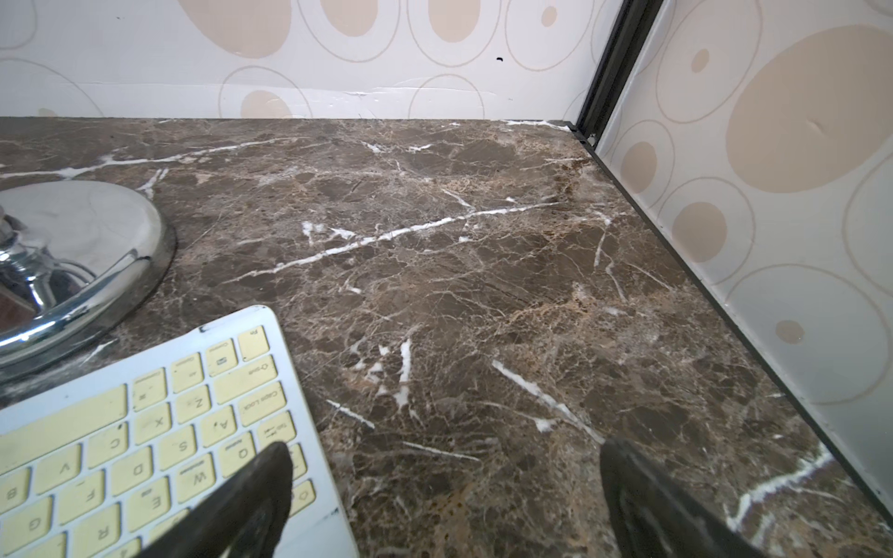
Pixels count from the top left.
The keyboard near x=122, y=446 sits 159 mm from the gripper's fingertips.
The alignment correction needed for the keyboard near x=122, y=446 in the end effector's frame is 150 mm left and 42 mm down.
